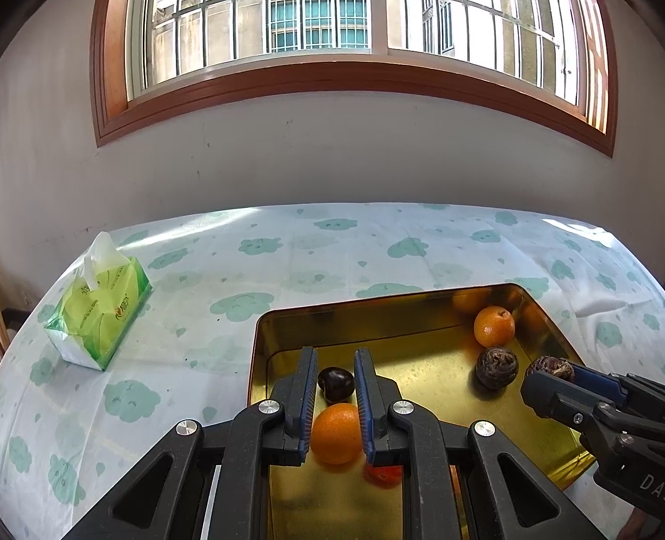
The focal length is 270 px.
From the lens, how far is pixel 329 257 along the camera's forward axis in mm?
341

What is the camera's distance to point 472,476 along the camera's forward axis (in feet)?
0.169

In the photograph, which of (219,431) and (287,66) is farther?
(287,66)

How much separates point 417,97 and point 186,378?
2.011 ft

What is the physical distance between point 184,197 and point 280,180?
0.835 feet

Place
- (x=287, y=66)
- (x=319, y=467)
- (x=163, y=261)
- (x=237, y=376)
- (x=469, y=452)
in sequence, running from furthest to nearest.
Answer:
(x=287, y=66) > (x=163, y=261) > (x=237, y=376) > (x=319, y=467) > (x=469, y=452)

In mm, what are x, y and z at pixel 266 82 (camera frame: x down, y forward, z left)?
(-388, 446, 136)

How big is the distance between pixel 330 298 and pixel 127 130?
2.218 feet

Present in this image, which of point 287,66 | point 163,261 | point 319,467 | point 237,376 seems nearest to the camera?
point 319,467

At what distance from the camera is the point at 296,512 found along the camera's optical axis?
0.366ft

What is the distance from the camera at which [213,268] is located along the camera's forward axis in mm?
329

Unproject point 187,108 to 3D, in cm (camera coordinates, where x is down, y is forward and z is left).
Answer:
(-36.7, 46.3, 32.3)

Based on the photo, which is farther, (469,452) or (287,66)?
(287,66)

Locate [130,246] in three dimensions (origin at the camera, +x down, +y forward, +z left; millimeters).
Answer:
(-50, 402, 380)

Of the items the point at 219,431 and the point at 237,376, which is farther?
the point at 237,376

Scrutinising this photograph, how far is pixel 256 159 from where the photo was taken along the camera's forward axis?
54.8 centimetres

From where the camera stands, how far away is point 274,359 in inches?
8.27

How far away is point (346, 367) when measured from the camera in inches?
8.06

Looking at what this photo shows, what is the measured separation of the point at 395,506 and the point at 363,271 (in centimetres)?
24.8

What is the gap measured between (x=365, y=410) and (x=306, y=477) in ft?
0.343

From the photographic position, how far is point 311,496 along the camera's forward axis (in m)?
0.121

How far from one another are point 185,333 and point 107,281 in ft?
0.366

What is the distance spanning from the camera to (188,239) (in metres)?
0.403
